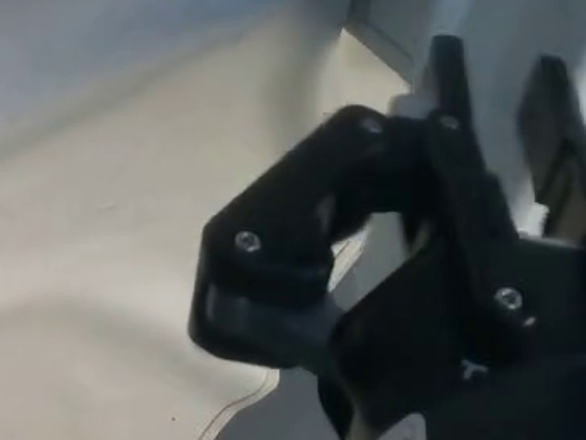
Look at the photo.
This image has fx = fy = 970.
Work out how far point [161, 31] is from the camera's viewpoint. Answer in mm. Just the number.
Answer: 534
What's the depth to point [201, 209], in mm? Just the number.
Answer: 656
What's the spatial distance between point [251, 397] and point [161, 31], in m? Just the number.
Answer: 0.399
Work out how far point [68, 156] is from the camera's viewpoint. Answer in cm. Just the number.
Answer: 55.6
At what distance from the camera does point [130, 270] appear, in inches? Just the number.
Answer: 25.7
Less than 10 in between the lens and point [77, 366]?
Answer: no
